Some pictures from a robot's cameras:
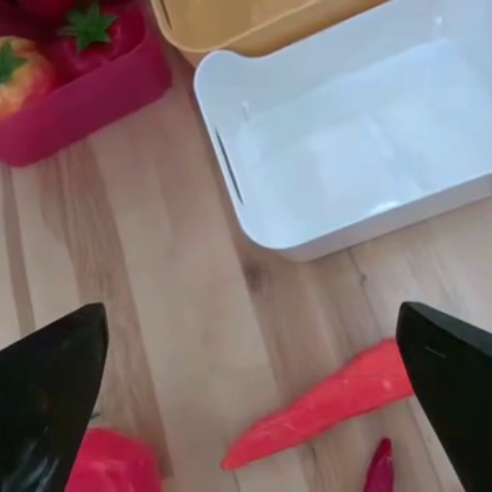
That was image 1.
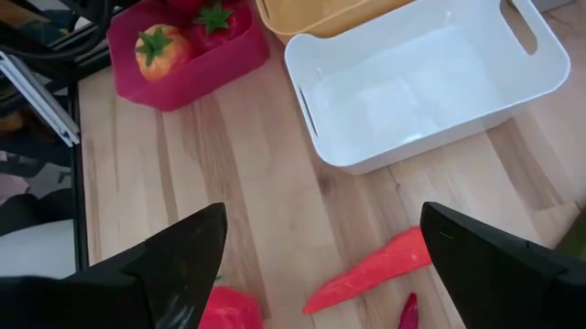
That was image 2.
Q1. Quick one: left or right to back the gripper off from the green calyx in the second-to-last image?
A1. right

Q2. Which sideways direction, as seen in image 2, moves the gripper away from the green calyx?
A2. right

